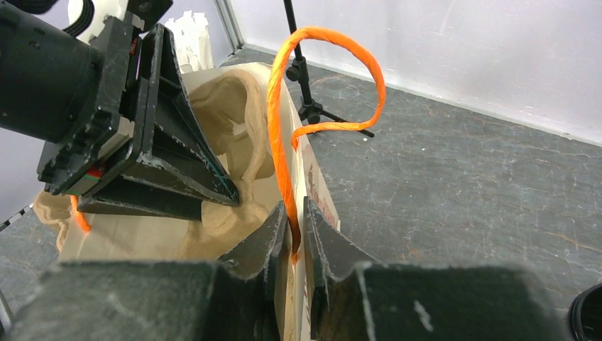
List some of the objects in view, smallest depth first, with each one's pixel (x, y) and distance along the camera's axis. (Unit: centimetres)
- black round object: [47, 75]; 13.8 cm
- black round object: [292, 73]; 45.4 cm
- black tripod stand: [311, 110]; 51.8 cm
- black round object: [313, 117]; 51.8 cm

